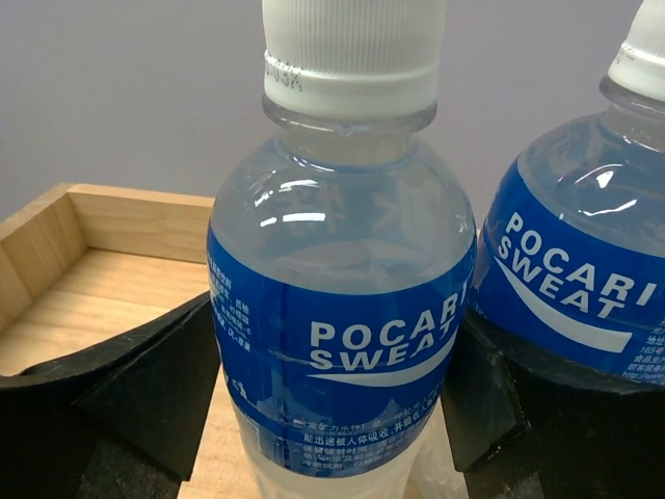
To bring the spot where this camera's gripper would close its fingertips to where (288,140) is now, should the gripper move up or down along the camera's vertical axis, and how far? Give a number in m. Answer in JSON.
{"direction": "up", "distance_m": 0.040}

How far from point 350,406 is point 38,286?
0.935 ft

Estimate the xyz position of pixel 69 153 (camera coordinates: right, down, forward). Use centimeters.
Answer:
(-33.0, -11.4, 49.1)

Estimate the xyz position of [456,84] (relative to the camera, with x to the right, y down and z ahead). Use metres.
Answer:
(0.104, -0.146, 0.364)

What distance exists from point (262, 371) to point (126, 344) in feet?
0.106

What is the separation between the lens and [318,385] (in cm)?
8.4

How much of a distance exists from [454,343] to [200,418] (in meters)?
0.077

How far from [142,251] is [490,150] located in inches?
12.77

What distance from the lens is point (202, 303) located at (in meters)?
0.124

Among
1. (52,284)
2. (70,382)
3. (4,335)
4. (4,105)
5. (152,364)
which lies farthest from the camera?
(4,105)

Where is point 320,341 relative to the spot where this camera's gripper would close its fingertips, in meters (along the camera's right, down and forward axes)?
(0.002, -0.001, -0.072)

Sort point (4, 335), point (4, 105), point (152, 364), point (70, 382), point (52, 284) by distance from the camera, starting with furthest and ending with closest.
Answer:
1. point (4, 105)
2. point (52, 284)
3. point (4, 335)
4. point (152, 364)
5. point (70, 382)

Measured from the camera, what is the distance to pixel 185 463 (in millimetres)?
110

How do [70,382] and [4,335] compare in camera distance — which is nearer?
[70,382]

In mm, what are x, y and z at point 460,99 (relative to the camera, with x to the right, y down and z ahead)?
(110, -135, 371)

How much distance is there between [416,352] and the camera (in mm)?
84

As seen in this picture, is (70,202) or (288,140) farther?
(70,202)

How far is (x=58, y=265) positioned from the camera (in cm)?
29.4

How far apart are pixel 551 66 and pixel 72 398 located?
1.297ft

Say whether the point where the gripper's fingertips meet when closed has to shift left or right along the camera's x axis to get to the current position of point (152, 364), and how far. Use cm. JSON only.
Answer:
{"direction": "left", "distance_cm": 3.7}

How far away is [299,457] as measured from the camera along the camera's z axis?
103mm

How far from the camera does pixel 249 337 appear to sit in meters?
0.083

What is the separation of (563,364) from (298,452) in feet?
0.214

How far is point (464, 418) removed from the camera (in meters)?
0.102

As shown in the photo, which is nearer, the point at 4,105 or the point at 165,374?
the point at 165,374

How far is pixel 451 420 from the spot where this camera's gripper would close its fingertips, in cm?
5.9

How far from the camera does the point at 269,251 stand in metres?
0.076
